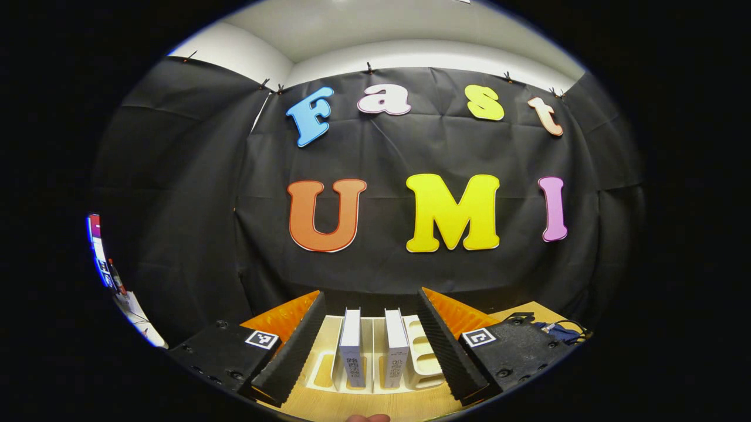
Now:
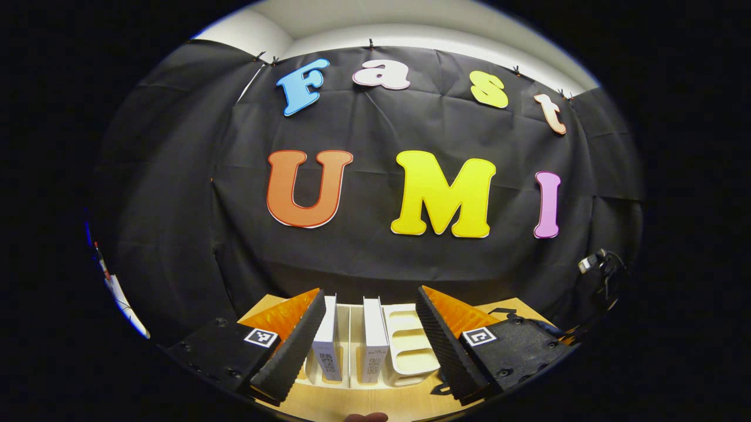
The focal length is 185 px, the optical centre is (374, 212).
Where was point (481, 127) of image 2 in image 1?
[481, 142]
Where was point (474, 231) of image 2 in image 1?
[485, 243]
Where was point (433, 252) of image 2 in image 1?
[448, 266]
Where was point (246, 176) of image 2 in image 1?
[268, 205]
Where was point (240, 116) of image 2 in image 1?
[255, 147]
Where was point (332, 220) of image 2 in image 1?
[352, 243]
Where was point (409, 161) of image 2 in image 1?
[418, 184]
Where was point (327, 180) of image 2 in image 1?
[344, 208]
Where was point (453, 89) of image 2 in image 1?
[451, 107]
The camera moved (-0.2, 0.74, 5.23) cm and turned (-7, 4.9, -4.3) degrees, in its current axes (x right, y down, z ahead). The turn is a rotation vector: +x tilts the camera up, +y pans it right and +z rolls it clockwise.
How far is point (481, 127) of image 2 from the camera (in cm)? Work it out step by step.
Match in image 1: (481, 142)
Lens distortion: too large to triangulate
Estimated depth ≈ 54.1 cm
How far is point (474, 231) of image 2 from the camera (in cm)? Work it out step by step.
Match in image 1: (485, 243)
Lens distortion: too large to triangulate
Estimated depth ≈ 57.3 cm
